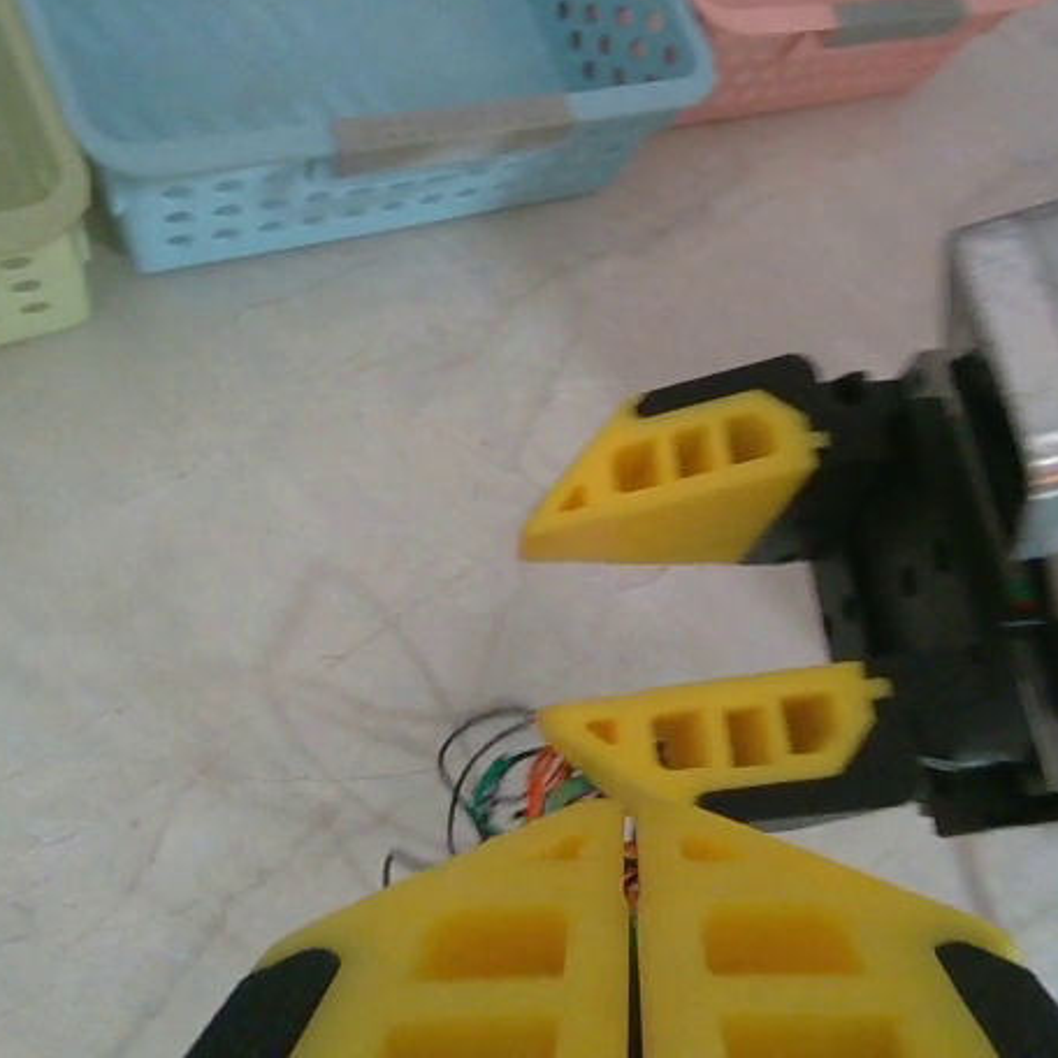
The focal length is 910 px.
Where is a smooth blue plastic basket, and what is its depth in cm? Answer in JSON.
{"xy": [279, 96], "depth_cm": 34.3}
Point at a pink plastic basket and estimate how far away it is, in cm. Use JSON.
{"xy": [810, 24], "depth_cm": 34.8}
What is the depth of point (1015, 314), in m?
0.119
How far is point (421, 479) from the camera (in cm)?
33.1
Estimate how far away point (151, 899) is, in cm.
26.7
